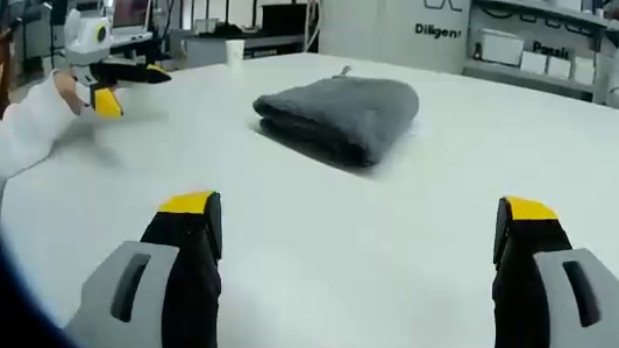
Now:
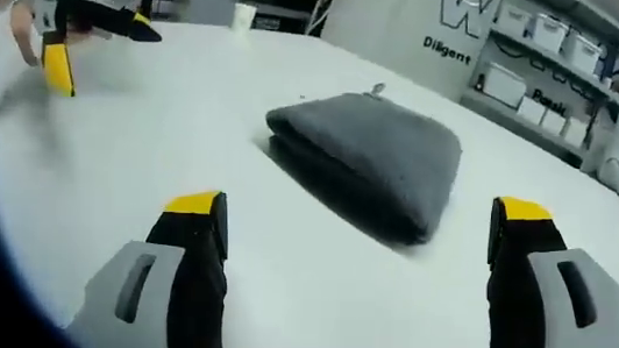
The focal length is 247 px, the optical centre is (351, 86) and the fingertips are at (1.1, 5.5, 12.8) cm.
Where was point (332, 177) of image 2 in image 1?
[303, 132]
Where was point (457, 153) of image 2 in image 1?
[413, 98]
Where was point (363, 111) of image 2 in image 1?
[330, 85]
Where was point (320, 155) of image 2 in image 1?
[296, 120]
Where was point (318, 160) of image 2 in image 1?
[295, 124]
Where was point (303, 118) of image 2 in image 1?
[277, 98]
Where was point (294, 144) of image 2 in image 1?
[277, 120]
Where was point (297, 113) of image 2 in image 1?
[276, 98]
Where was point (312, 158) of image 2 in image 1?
[291, 125]
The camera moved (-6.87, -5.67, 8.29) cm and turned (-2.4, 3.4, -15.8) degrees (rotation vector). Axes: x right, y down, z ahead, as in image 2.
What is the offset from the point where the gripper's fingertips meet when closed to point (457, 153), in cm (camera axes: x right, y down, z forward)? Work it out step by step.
In image 1: (413, 98)
Lens distortion: too large to triangulate
Depth ≈ 26.2 cm
Right of the camera ≈ 12.4 cm
Down from the camera ≈ 7.7 cm
From the fingertips = (right, down, depth) − fingertips = (12.4, 7.7, 26.2) − (1.1, 5.5, 12.8) = (11.3, 2.2, 13.4) cm
Would closing now pinch that exact spot? no
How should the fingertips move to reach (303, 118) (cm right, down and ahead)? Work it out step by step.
In image 1: (277, 98)
Lens distortion: small
Corrected for the turn = (277, 98) rotated by (2.4, -3.4, 15.8) degrees = (262, 65)
Parallax in y = 65 − 118 = -53 px
Pixels from centre = 65 − 86 = -21 px
Depth = (focal length × move down − pixels from centre × move ahead) ÷ parallax = (247 × (-5.67) − (-21) × 8.29) ÷ (-53) = (-1400.49 − (-174.09)) ÷ (-53) = -1226.4 ÷ (-53) = 23.1 cm
Right of the camera = (x − centre x) × depth ÷ focal length = (303 − 351) × 23.1 ÷ 247 = -4.5 cm
Down from the camera = (y − centre y) × depth ÷ focal length = (118 − 86) × 23.1 ÷ 247 = 3.0 cm
From the fingertips = (right, down, depth) − fingertips = (-4.5, 3.0, 23.1) − (1.1, 5.5, 12.8) = (-5.6, -2.5, 10.3) cm
Would closing now pinch that exact spot? no
